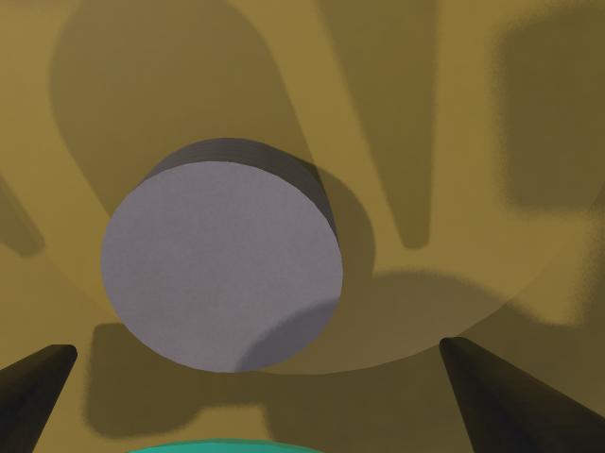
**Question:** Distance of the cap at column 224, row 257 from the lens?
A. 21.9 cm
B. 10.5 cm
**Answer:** B.

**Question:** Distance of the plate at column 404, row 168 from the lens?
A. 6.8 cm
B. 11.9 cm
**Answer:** B.

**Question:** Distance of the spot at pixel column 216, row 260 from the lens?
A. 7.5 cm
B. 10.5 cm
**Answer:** B.

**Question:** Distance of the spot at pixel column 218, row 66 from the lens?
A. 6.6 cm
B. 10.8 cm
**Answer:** B.

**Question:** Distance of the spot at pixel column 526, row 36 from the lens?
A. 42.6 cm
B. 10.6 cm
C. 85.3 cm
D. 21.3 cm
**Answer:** B.

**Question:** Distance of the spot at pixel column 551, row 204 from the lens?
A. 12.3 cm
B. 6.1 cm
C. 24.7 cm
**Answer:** A.

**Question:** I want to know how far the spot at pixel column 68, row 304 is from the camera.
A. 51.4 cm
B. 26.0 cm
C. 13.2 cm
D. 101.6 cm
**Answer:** C.

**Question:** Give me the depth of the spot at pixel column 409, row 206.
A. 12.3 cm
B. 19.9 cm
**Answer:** A.

